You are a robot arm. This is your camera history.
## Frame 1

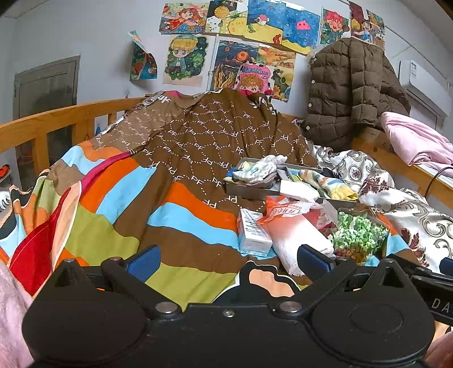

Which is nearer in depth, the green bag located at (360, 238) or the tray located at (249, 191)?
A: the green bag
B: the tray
A
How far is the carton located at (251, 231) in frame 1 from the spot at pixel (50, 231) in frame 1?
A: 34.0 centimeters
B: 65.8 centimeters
A
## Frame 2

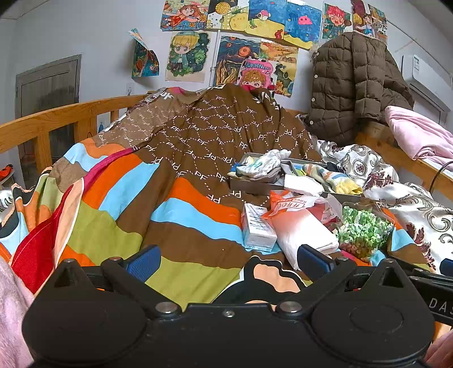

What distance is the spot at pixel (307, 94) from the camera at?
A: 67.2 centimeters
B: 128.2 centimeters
B
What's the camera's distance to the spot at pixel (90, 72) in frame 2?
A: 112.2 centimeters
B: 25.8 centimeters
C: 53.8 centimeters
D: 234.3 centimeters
A
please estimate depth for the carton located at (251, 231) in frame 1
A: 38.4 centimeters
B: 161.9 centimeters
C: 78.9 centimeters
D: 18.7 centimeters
A
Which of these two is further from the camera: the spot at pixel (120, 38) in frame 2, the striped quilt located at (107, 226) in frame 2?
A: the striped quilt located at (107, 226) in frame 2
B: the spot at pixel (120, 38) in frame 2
B
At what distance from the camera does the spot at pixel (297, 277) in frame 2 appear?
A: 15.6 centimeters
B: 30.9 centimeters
B
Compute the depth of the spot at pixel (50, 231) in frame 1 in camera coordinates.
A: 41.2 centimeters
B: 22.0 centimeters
B
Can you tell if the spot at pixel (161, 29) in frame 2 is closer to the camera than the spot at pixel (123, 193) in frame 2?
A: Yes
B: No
B
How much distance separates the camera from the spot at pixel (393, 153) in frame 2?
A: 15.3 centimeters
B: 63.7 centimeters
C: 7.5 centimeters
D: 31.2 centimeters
B
